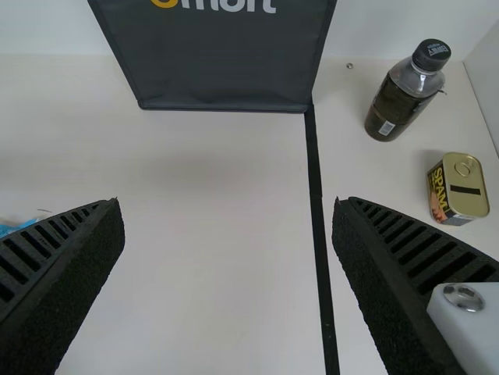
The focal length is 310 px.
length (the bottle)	16.3 centimeters
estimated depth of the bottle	41.1 centimeters
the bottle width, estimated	7.0 centimeters
